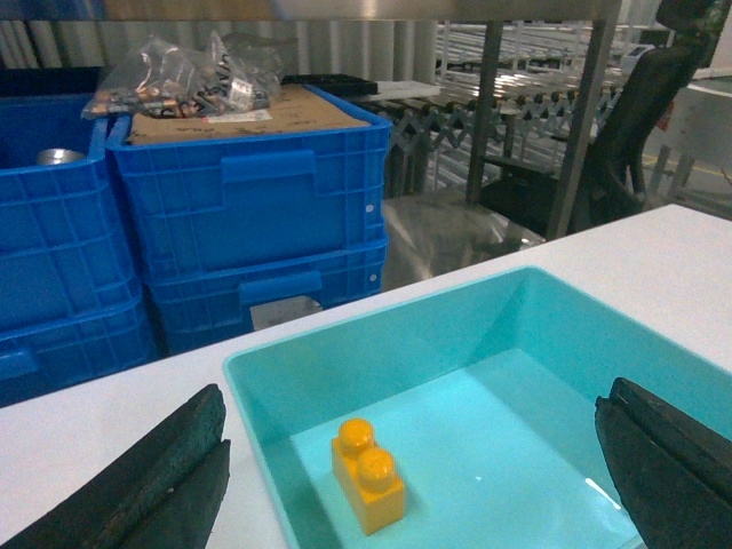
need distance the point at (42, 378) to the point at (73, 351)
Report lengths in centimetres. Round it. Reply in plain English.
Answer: Measured point to point, the point at (42, 378) and the point at (73, 351) are 4cm apart.
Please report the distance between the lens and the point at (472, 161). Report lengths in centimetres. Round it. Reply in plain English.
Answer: The point at (472, 161) appears at a camera distance of 157cm.
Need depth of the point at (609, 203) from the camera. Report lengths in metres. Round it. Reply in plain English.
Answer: The z-distance from the camera to the point at (609, 203) is 1.49m.
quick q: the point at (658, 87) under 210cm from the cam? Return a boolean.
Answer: True
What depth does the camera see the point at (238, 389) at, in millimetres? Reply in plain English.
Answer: The distance between the lens and the point at (238, 389) is 326mm.
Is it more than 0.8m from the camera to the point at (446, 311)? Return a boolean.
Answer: False
